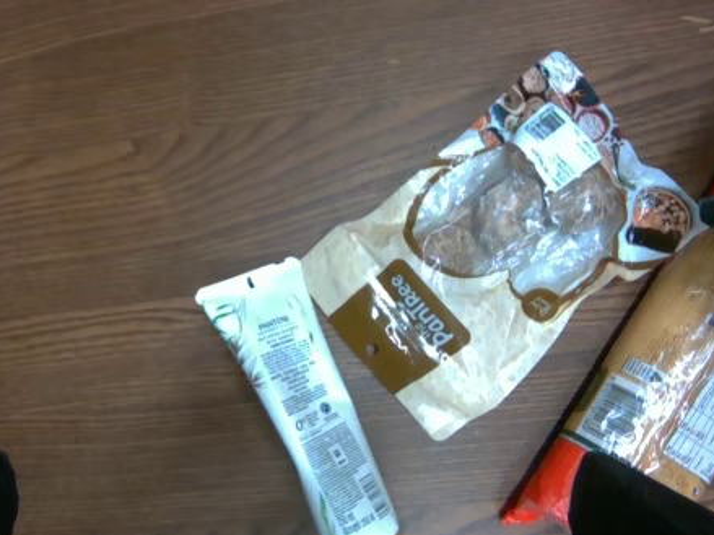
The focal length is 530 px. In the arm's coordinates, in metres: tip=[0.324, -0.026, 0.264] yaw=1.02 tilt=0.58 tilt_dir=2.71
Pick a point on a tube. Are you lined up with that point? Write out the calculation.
Tube: pixel (259, 308)
Spot straight below the gripper: (313, 394)
Gap right in the picture ≈ -0.036 m
Gap up in the picture ≈ 0.054 m
Picture right, in the arm's axes = (cos(yaw), sin(yaw)) = (cos(1.02), sin(1.02)) = (0.523, 0.852)
Picture up, in the arm's axes = (-sin(yaw), cos(yaw)) = (-0.852, 0.523)
Move = gap right × picture right + gap up × picture up = -0.036 × (0.523, 0.852) + 0.054 × (-0.852, 0.523) = (-0.065, -0.002) m
Goal = tip + move = (0.324, -0.026) + (-0.065, -0.002) = (0.259, -0.028) m
Length of the move = √((-0.065)² + (-0.002)²) = 0.065 m
Lined up (within 0.02 m)? 0.065 ≥ 0.02, so no
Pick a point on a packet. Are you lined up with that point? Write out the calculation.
Packet: pixel (451, 278)
Spot straight below the gripper: (313, 394)
Gap right in the picture ≈ 0.087 m
Gap up in the picture ≈ 0.073 m
Picture right, in the arm's axes = (cos(yaw), sin(yaw)) = (cos(1.02), sin(1.02)) = (0.523, 0.852)
Picture up, in the arm's axes = (-sin(yaw), cos(yaw)) = (-0.852, 0.523)
Move = gap right × picture right + gap up × picture up = 0.087 × (0.523, 0.852) + 0.073 × (-0.852, 0.523) = (-0.017, 0.112) m
Goal = tip + move = (0.324, -0.026) + (-0.017, 0.112) = (0.307, 0.086) m
Length of the move = √((-0.017)² + 0.112²) = 0.113 m
Lined up (within 0.02 m)? 0.113 ≥ 0.02, so no
